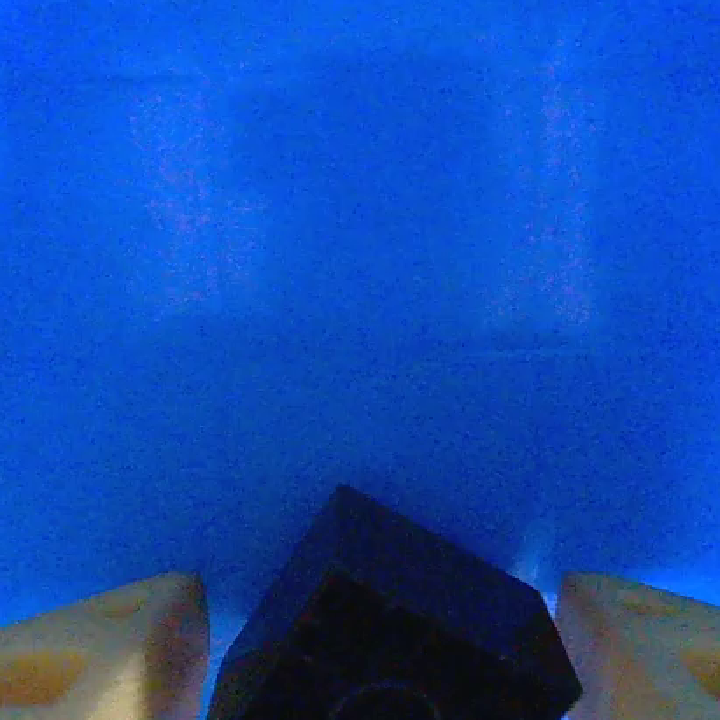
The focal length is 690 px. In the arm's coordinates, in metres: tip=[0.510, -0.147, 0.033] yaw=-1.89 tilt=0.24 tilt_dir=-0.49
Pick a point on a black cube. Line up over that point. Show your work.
Black cube: at (391, 652)
Where the gripper would land: (381, 609)
Error right in the image ~ 0.001 m
Error up in the image ~ 0.008 m (measured in the arm's xy plane; from this camera angle, the point appears below the landing spot)
Image right, in the arm's axes = (cos(yaw), sin(yaw)) = (cos(-1.89), sin(-1.89)) = (-0.314, -0.949)
Image up, in the arm's axes = (-sin(yaw), cos(yaw)) = (0.949, -0.314)
Move = error right * image right + error up * image up = 0.001 * (-0.314, -0.949) + 0.008 * (0.949, -0.314) = (0.007, -0.003) m
New position = tip + move = (0.510, -0.147) + (0.007, -0.003) = (0.517, -0.150) m
Length of the move = sqrt(0.007**2 + (-0.003)**2) = 0.008 m
Lined up to begin with (within 0.02 m)? 0.008 < 0.02, so yes
